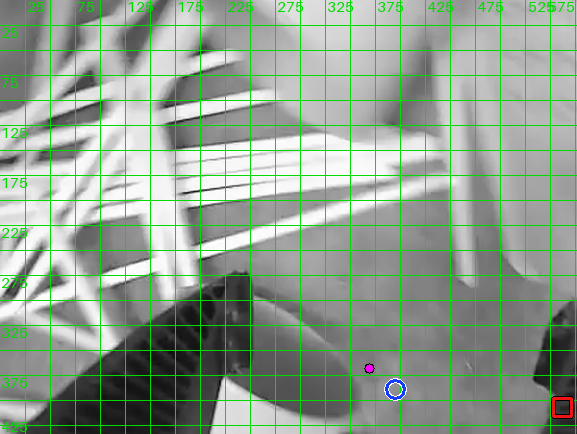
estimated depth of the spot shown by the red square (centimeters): 9.3
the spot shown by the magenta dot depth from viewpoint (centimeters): 27.8
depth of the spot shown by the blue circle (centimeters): 28.3
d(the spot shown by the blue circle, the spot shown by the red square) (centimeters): 19.6
